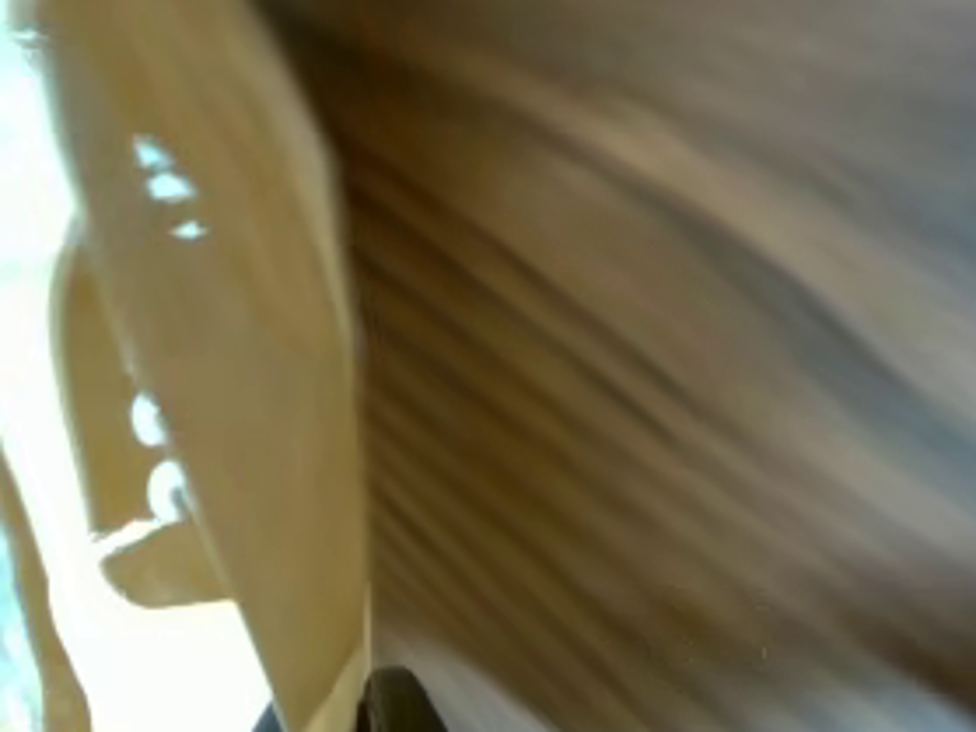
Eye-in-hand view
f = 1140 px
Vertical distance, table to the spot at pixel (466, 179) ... 0mm
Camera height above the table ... 105mm
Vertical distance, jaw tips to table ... 38mm
